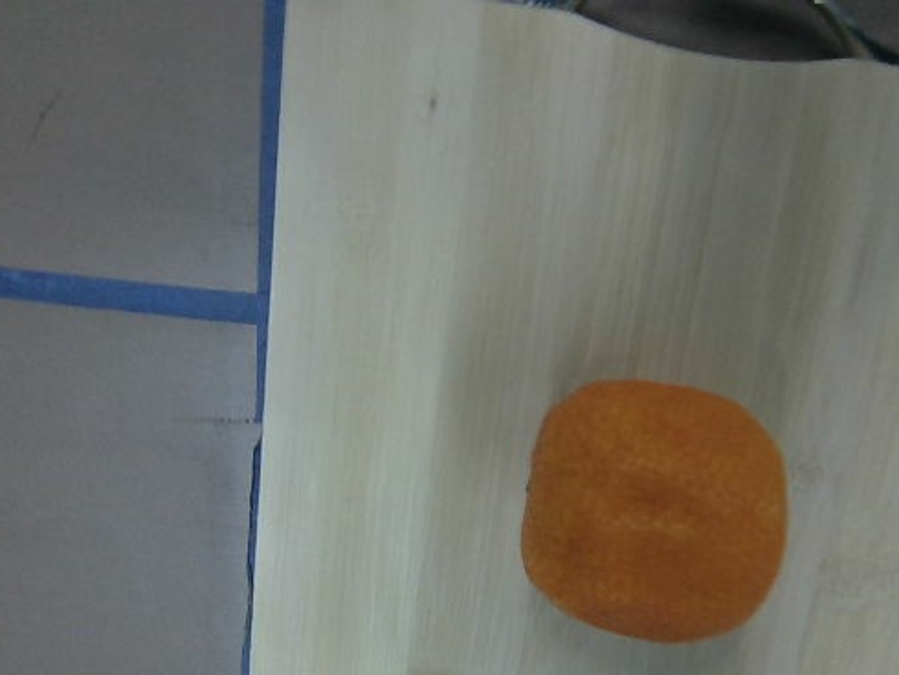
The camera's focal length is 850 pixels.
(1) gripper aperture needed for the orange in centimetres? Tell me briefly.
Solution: The true width of the orange is 5.9cm.
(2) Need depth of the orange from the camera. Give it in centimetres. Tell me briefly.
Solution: The estimated depth of the orange from the camera is 18.0cm.
